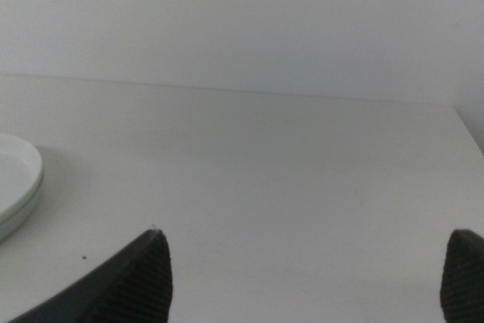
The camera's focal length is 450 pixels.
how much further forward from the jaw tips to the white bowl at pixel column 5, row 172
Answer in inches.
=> 11.0in.
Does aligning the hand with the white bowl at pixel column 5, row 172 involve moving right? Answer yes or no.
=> No.
